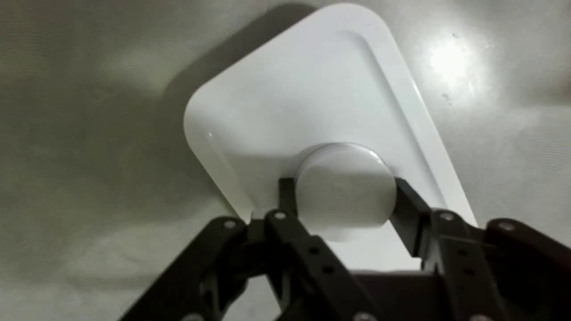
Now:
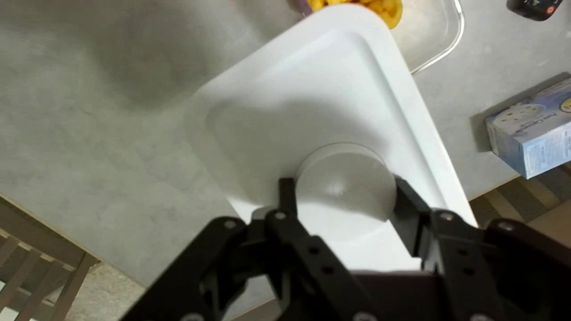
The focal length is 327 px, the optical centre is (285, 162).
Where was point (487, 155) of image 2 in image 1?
out of view
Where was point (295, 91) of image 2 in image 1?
moved
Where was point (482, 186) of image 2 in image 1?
out of view
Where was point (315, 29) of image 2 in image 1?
moved
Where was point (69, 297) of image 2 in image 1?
out of view
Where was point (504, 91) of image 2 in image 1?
out of view
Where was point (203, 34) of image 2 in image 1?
hidden
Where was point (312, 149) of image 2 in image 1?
moved
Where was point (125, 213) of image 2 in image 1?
out of view
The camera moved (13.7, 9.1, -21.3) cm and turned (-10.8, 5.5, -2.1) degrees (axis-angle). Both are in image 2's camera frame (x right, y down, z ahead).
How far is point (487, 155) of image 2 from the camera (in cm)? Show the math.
Match in image 1: out of view, so can't triangulate
Depth ≈ 53.5 cm
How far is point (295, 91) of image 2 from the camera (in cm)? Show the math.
Match in image 1: it moved, so can't triangulate
Depth ≈ 15.1 cm
